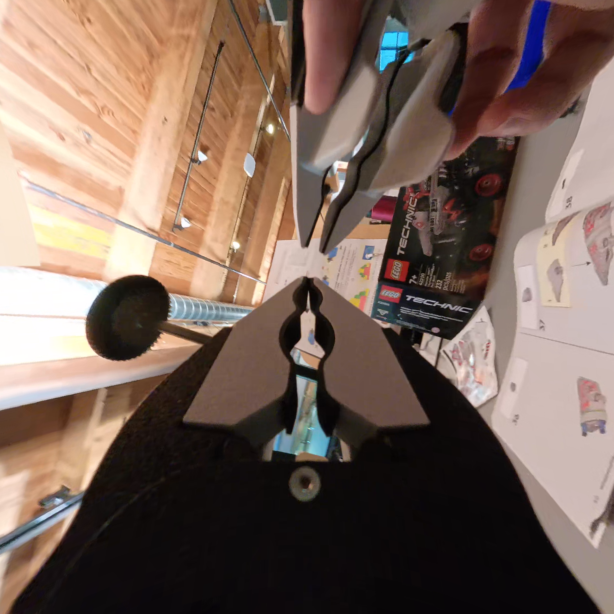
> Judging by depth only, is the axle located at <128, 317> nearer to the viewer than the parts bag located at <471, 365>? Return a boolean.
False
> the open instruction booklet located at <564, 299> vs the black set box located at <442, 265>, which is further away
Looks like the black set box.
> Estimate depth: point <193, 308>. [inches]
About 106.7 inches from the camera.
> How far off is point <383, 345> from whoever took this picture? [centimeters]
I'd say 8.9 centimeters.
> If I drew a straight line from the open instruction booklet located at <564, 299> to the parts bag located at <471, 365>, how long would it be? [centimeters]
Roughly 17.7 centimeters in a straight line.
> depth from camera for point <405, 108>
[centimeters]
11.4 centimeters or so.
